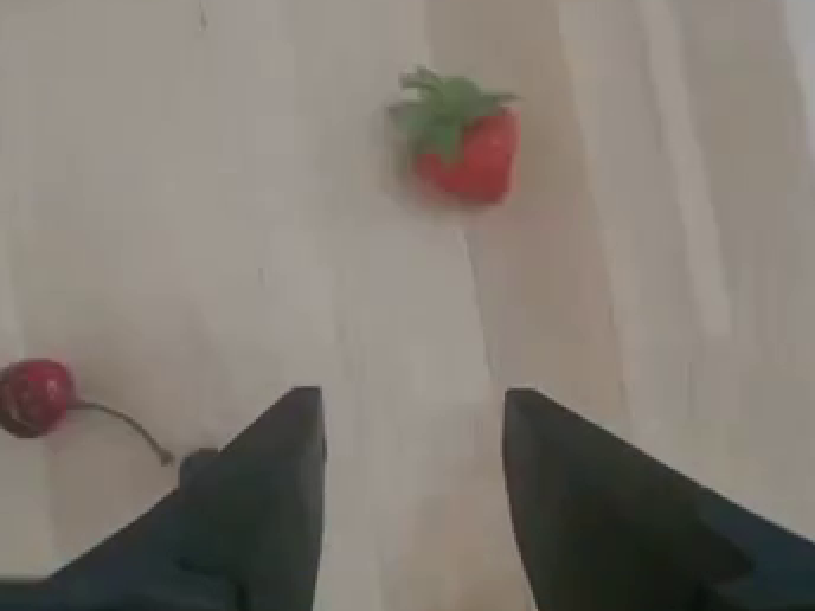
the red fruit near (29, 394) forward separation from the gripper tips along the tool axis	9.0 centimetres
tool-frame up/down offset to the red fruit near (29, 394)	3.8 centimetres down
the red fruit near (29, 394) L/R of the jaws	left
